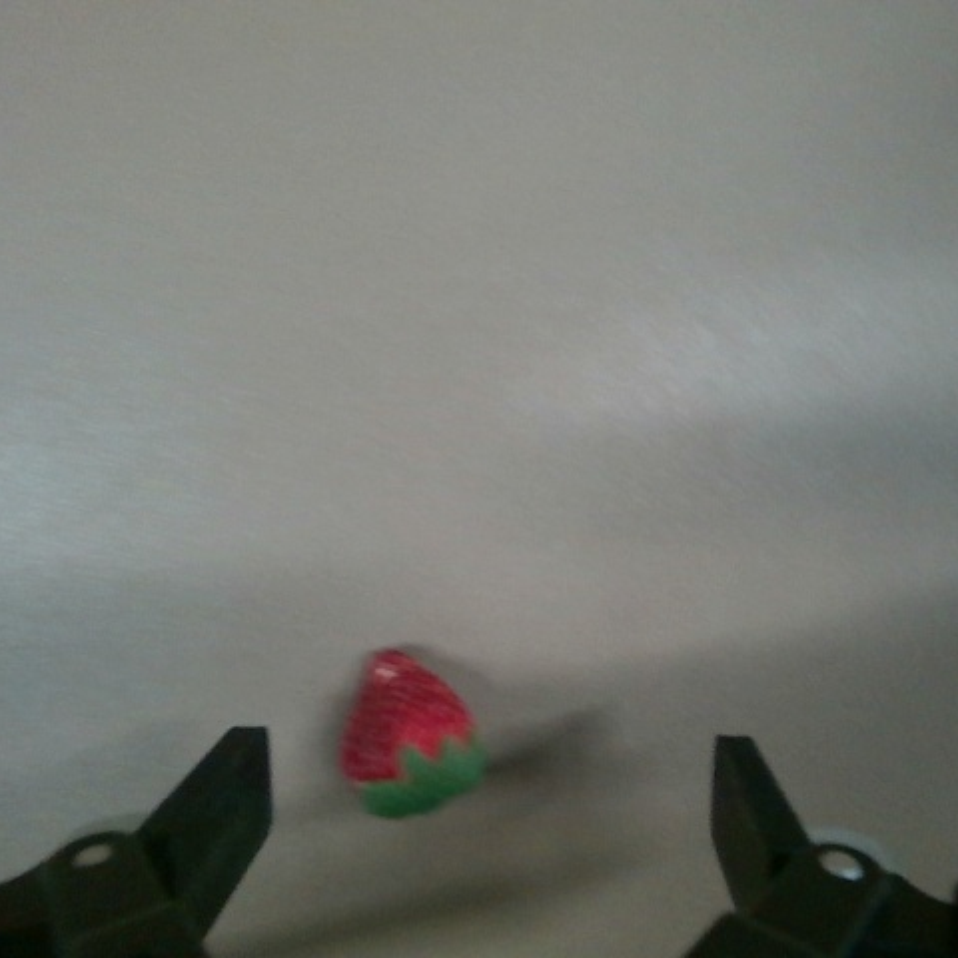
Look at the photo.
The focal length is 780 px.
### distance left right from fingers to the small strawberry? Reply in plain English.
1.8 centimetres to the left, roughly.

